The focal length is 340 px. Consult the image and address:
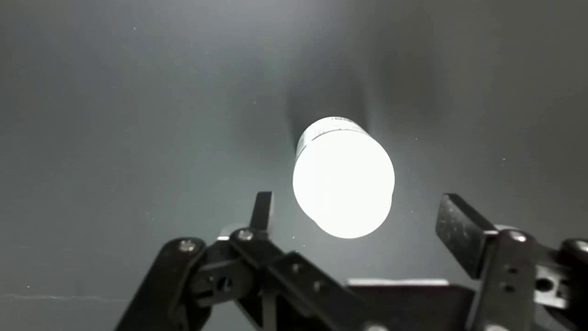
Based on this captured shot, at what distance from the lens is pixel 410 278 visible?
287 millimetres

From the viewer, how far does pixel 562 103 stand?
245 mm

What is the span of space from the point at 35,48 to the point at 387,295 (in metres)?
0.285

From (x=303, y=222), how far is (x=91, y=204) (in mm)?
172

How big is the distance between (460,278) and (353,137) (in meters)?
0.184

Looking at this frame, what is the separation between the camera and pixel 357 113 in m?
0.251

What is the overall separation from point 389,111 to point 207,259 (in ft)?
0.604

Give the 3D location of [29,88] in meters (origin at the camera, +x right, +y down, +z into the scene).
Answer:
(-0.195, -0.057, 0.252)

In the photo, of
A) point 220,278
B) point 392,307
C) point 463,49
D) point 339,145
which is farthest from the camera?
point 463,49

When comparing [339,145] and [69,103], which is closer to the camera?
[339,145]

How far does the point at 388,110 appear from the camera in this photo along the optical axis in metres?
0.250

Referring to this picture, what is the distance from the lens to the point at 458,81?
0.243m

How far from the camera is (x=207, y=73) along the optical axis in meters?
0.246

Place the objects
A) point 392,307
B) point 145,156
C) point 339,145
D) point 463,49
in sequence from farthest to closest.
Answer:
point 145,156, point 463,49, point 339,145, point 392,307

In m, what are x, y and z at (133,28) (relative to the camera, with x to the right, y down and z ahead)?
(-0.112, -0.096, 0.239)

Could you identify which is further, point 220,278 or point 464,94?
point 464,94

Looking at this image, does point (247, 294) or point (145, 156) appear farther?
point (145, 156)

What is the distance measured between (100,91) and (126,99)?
0.75 inches

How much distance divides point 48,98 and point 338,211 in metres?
0.230

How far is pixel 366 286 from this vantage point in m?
0.095

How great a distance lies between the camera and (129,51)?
0.243 m

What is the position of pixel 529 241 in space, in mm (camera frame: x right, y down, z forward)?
(81, 26, 116)

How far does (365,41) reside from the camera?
0.237m
